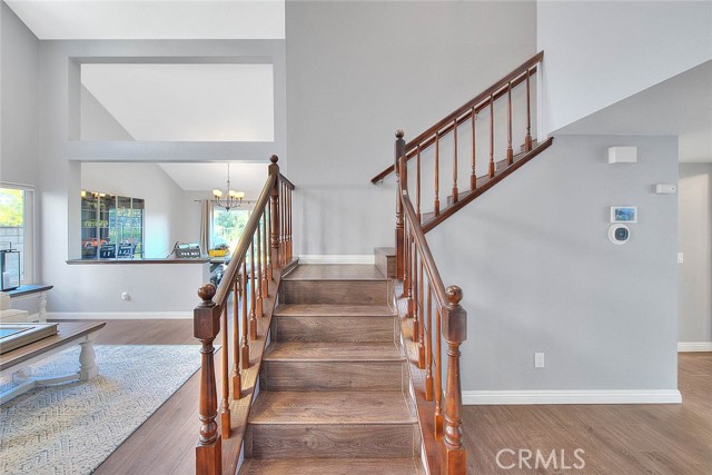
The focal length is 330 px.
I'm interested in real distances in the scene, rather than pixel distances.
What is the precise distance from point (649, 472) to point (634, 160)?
224 centimetres

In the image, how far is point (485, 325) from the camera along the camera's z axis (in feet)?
9.39

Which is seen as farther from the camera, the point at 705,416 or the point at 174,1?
the point at 174,1

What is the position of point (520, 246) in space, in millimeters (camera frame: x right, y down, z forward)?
(1399, 76, 2842)

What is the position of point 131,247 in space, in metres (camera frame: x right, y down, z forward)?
(-4.96, 0.22, 7.38)

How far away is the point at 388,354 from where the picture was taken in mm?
2195

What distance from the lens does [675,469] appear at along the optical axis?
2.08 meters

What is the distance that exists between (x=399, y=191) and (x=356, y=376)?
1.35 metres

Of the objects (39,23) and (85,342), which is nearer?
(85,342)

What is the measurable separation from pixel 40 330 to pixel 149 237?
601 cm

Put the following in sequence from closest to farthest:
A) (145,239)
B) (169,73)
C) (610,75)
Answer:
(610,75)
(169,73)
(145,239)

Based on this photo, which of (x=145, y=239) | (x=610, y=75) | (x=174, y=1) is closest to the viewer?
(x=610, y=75)

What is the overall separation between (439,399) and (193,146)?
15.0 ft

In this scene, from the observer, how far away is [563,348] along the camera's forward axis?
9.39 feet

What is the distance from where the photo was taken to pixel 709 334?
4012 mm

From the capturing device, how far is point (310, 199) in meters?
3.97

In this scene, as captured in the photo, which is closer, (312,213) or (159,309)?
(312,213)

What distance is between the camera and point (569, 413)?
2.71m

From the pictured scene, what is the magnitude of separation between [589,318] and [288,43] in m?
4.14

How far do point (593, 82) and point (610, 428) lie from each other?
250cm

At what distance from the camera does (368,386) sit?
2119mm

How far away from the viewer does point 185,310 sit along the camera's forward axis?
5027mm

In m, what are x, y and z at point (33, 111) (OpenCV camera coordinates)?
(-4.56, -1.78, 4.72)
